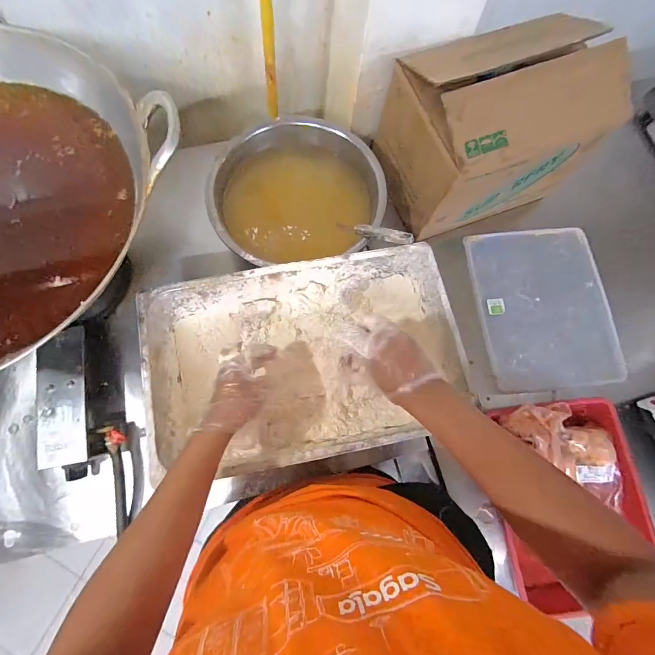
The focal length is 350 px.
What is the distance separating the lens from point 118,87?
48.2cm

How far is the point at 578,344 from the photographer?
30.19 inches

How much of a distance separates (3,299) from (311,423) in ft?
1.644

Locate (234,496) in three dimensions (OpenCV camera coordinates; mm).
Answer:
(-180, 324, 650)

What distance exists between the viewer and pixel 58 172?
20.59 inches

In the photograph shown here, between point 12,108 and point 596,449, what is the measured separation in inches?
45.14

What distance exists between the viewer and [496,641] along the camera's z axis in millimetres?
205

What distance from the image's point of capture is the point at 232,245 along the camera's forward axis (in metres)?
0.637

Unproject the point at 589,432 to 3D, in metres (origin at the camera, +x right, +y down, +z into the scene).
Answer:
(0.484, 0.197, 0.663)

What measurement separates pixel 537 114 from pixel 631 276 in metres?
0.616

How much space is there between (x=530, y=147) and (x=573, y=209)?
22.07 inches

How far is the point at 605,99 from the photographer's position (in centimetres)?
62.0

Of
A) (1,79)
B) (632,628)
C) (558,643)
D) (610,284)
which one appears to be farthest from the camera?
(610,284)

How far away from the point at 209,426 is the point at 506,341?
25.01 inches

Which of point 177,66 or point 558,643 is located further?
point 177,66

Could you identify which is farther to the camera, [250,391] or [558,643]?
[250,391]

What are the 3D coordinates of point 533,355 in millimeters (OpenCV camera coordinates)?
(439, 61, 766)

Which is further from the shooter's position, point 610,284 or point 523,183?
point 610,284

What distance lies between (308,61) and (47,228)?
66.4 centimetres

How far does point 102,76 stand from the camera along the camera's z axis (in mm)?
485

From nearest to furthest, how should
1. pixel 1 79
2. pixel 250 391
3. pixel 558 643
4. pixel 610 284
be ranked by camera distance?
pixel 558 643
pixel 250 391
pixel 1 79
pixel 610 284

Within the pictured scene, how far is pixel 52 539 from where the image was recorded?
591mm

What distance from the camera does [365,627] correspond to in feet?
0.734
